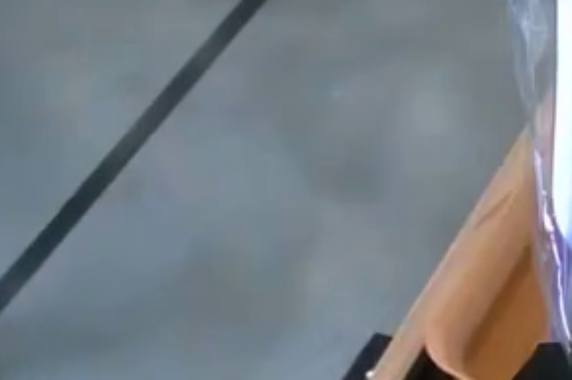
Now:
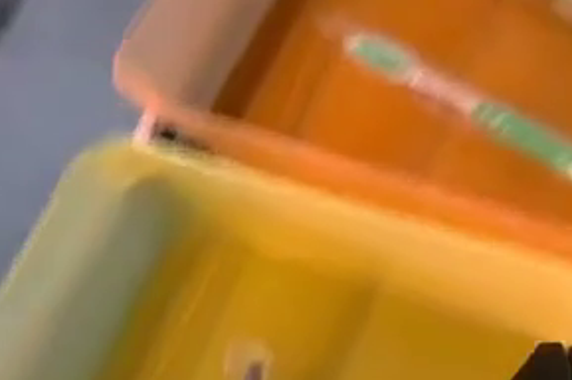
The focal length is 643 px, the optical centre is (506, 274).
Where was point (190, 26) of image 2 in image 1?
[469, 287]
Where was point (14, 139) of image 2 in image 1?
[179, 193]
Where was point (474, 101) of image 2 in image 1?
out of view
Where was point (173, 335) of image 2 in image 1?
out of view
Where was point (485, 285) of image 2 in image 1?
out of view
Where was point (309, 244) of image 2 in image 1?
out of view
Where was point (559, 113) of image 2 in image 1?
out of view
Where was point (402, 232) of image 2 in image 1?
out of view
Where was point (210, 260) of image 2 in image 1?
out of view
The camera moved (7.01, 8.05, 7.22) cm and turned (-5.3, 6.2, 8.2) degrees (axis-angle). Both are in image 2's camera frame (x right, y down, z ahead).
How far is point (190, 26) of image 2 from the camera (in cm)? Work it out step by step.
Match in image 1: (469, 287)
Lens distortion: small
Without the rotation = (469, 287) rotated by (5.3, -6.2, -8.2) degrees = (397, 238)
Parallax in y = 238 - 26 = 212 px
Pixels from centre = 238 - 274 = -36 px
Depth = (focal length * move down - pixels from centre * move ahead) / parallax = (643 * 8.05 - (-36) * 7.22) / 212 = (5176.15 - (-259.92)) / 212 = 5436.07 / 212 = 25.6 cm
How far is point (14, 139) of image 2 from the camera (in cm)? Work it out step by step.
Match in image 1: (179, 193)
Lens distortion: too large to triangulate
Depth: about 134.1 cm
